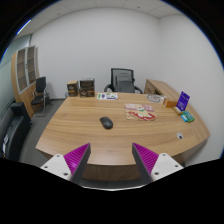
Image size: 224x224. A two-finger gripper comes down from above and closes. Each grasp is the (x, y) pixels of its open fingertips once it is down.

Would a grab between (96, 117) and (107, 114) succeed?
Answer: No

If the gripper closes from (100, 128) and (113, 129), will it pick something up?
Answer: No

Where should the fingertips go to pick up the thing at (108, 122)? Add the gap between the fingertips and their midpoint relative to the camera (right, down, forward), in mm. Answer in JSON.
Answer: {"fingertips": [[100, 124], [113, 124]], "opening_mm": 82, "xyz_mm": [-30, 81, 535]}

